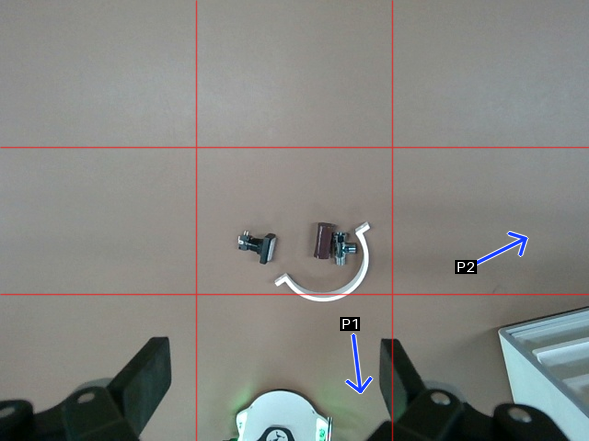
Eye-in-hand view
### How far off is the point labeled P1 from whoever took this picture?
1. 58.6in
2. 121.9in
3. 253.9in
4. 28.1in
4

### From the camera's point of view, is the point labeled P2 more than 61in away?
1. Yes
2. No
2

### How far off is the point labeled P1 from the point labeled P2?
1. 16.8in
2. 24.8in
1

